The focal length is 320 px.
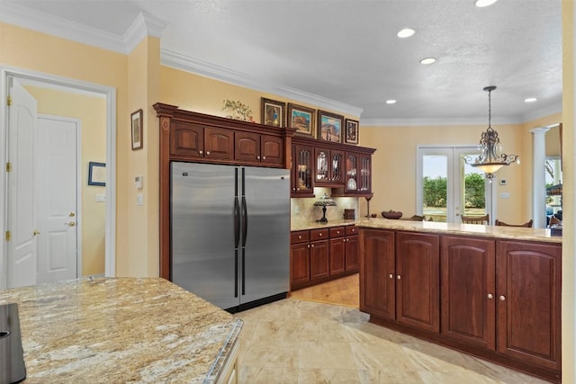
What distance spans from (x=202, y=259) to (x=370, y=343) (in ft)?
5.77

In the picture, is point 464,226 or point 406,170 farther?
point 406,170

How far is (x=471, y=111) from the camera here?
5906mm

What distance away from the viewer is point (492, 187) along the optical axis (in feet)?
20.8

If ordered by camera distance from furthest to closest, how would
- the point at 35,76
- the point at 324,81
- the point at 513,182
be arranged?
the point at 513,182 → the point at 324,81 → the point at 35,76

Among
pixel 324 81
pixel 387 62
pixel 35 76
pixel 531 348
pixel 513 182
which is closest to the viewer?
pixel 531 348

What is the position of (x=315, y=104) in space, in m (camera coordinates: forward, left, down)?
(5.12, -0.44, -1.41)

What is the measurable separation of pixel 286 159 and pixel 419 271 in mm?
2028

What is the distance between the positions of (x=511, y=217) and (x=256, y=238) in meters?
5.46

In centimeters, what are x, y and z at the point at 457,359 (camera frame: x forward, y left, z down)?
(254, -136, 134)

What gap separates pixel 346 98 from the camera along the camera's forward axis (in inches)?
202

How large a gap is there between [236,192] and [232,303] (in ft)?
3.96

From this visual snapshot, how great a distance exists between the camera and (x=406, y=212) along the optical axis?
6469 mm

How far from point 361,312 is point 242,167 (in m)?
2.07

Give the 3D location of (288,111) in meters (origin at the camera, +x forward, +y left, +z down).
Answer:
(4.73, -0.01, -1.21)

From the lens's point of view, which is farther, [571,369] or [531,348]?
[531,348]

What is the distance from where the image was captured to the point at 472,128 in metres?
6.39

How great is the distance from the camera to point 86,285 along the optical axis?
1.52 meters

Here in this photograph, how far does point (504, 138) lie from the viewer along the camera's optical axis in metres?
6.34

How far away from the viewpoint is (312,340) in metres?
2.86

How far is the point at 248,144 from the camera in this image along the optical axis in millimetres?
3672

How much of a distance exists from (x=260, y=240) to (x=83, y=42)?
2599 mm

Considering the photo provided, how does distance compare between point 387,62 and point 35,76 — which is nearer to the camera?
point 35,76
